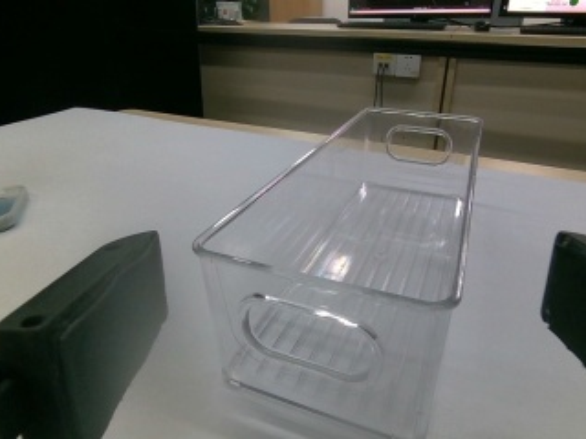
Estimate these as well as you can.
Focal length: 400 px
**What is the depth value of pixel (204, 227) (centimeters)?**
Roughly 31.8 centimeters.

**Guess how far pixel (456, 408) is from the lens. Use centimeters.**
Roughly 17.0 centimeters.

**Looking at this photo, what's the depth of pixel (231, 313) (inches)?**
Roughly 6.5 inches.

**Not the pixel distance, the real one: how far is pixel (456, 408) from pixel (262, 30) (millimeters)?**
Roughly 1595 millimeters.

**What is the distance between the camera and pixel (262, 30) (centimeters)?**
Roughly 153.0 centimeters.

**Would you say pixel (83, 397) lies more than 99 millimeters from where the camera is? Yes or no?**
No.

